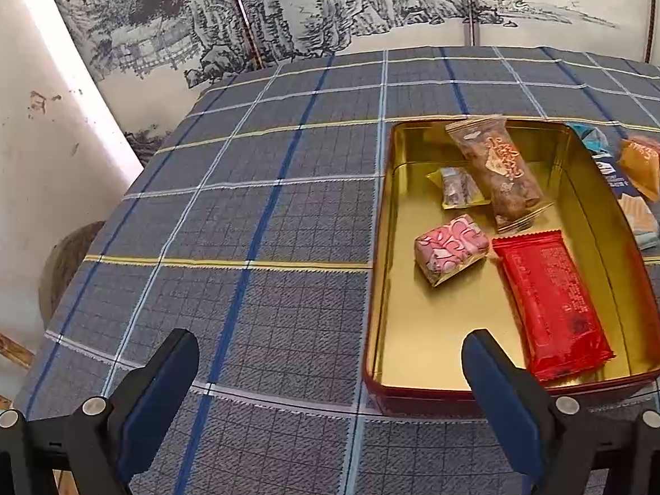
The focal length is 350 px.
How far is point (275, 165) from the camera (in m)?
0.379
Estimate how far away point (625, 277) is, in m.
0.170
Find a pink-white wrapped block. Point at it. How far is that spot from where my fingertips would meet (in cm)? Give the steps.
Where the fingertips would meet: pixel (329, 328), depth ~ 13.1 cm
Pink-white wrapped block: pixel (448, 248), depth ~ 22.1 cm
Forward = object depth - fingertip depth = 22.1 - 13.1 = 9.0 cm
Right of the fingertips ~ 7.9 cm
Down from the fingertips ~ -2.7 cm
Straight-line distance = sqrt(forward**2 + right**2 + down**2) = sqrt(9.0**2 + 7.9**2 + (-2.7)**2) = 12.3 cm
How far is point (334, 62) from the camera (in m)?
0.579
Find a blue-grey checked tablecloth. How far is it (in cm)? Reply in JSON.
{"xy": [231, 203], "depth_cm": 34.9}
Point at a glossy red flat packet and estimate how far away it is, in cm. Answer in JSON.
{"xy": [553, 299], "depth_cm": 18.8}
